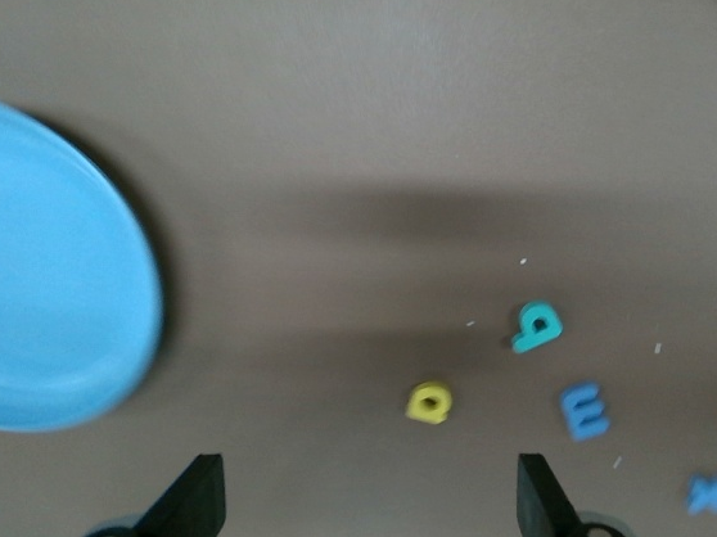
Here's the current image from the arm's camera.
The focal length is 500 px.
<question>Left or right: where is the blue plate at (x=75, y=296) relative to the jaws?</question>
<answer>Left.</answer>
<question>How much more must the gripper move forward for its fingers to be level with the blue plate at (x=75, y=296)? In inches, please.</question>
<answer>Roughly 5.6 inches.</answer>
